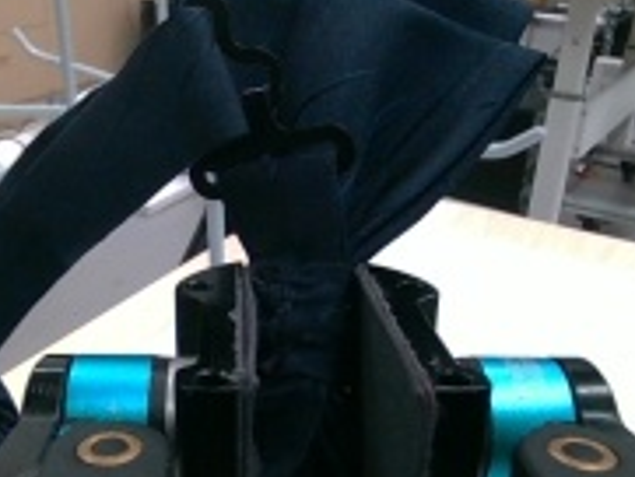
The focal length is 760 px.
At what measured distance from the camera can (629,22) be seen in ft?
9.506

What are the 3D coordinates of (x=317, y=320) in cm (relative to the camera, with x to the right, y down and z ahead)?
(0.0, 1.0, 9.4)

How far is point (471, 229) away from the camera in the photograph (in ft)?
2.301

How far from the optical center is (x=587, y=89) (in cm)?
231.8

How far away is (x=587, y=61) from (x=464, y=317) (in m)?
1.669

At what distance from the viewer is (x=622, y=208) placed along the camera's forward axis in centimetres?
237.5

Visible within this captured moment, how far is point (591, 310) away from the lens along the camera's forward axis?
55.5 centimetres

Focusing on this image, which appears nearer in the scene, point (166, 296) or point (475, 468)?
point (475, 468)

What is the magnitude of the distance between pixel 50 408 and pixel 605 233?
2.419 m

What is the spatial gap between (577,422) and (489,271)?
53.2cm

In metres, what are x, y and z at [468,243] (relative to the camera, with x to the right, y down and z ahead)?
(0.121, 0.005, 0.645)

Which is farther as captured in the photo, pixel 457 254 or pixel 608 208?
pixel 608 208

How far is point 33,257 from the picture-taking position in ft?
0.367

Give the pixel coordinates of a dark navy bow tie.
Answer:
(359,68)

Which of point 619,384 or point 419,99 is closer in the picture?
point 419,99

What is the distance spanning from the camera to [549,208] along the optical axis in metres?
2.188

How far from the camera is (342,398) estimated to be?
94mm

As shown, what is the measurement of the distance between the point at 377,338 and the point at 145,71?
44 millimetres
